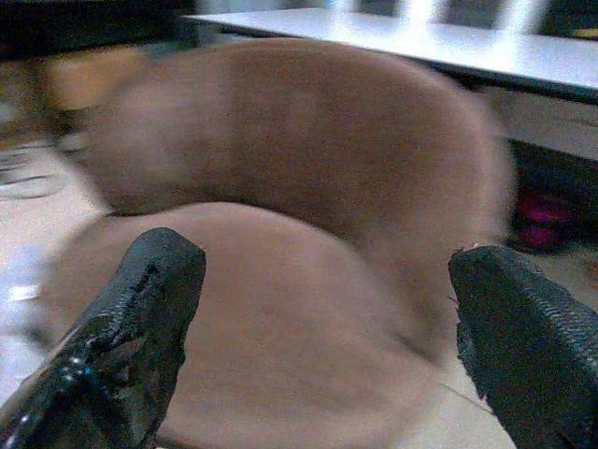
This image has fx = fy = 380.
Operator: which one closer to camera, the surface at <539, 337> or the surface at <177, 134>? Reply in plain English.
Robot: Pretty sure it's the surface at <539, 337>.
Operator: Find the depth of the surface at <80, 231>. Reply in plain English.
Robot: Close to 0.821 m.
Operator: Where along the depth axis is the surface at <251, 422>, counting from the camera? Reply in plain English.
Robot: Estimated at 0.481 m.
